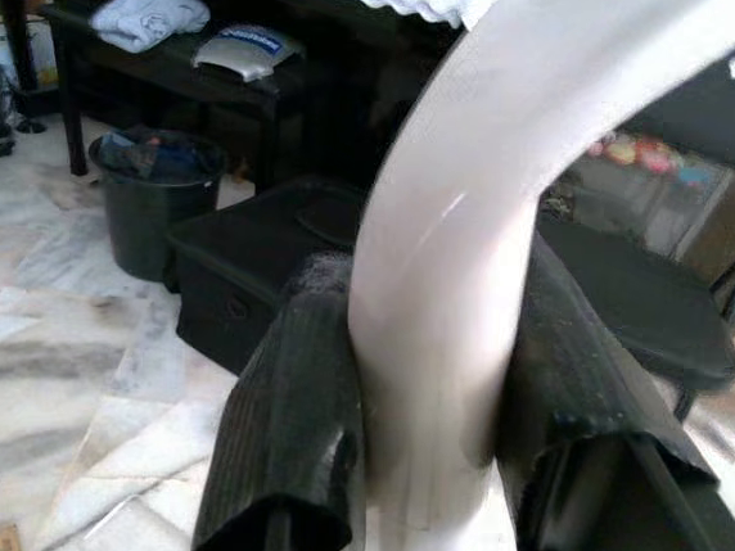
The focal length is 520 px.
* **pixel (x=365, y=341) camera range:** 6.5 cm.
* **closest to lens, pixel (x=424, y=484) or pixel (x=21, y=466):** Pixel (x=424, y=484).
* **pixel (x=586, y=32) camera range:** 7.1 cm.
* **distance between pixel (x=365, y=341) and pixel (x=170, y=18):** 127.6 cm.
* **camera-nearest of pixel (x=713, y=445) and pixel (x=576, y=144):** Pixel (x=576, y=144).
* **pixel (x=576, y=144) to pixel (x=21, y=466) straight line:** 93.3 cm.
* **measured distance pixel (x=424, y=484) to pixel (x=586, y=32):** 6.6 cm.
* **depth of pixel (x=170, y=18):** 112.1 cm.
